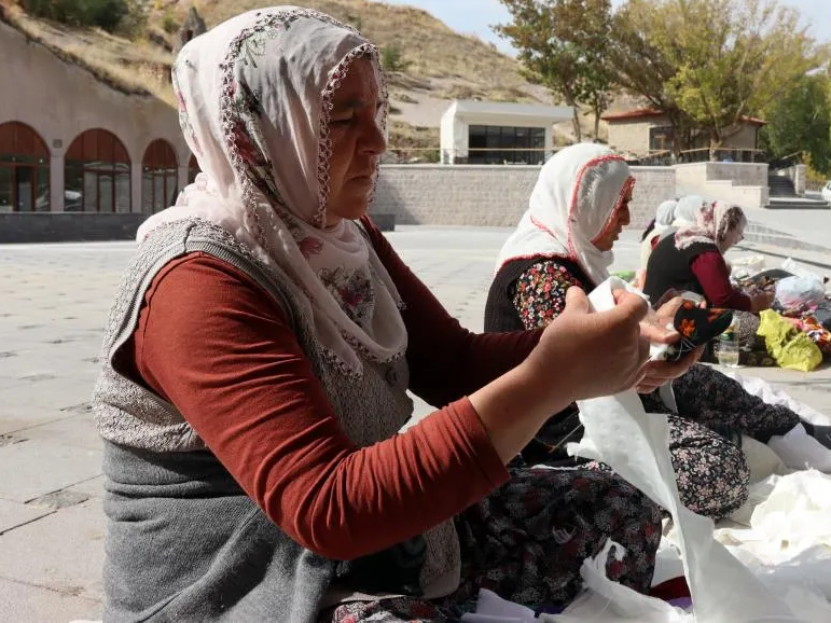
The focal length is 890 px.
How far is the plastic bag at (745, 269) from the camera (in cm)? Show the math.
Endpoints: (730, 272), (766, 263)
Actual size ~ 30.7 cm
Size in pixels = sqrt((766 - 730)**2 + (272 - 263)**2) = 37 px
Distance from the camera = focal length * actual size / size in pixels = 890 * 30.7 / 37 = 738.5 cm
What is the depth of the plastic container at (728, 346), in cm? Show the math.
Endpoints: (731, 324), (729, 368)
Actual size ~ 27.8 cm
Size in pixels = sqrt((731 - 729)**2 + (368 - 324)**2) = 44 px
Distance from the camera = focal length * actual size / size in pixels = 890 * 27.8 / 44 = 562.3 cm
